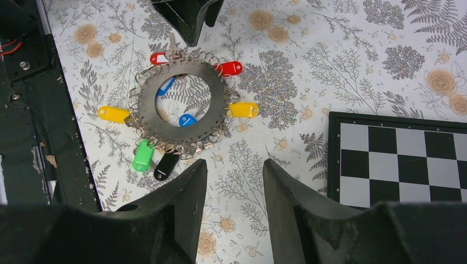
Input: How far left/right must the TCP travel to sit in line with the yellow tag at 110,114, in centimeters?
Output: The TCP must translate sideways to align with the yellow tag at 110,114, by 18.9 centimeters left.
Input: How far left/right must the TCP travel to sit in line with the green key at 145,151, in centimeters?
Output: The TCP must translate sideways to align with the green key at 145,151, by 12.9 centimeters left.
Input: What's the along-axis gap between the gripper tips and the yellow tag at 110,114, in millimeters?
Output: Along the gripper's pointing direction, the yellow tag at 110,114 lies ahead of the fingertips by 173 millimeters.
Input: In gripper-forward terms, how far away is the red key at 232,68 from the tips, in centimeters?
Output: The remaining forward travel before the fingers are even with the red key at 232,68 is 23.3 centimeters.
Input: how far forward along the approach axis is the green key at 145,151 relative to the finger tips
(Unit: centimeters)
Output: The approach-axis offset between the TCP and the green key at 145,151 is 11.8 centimeters.
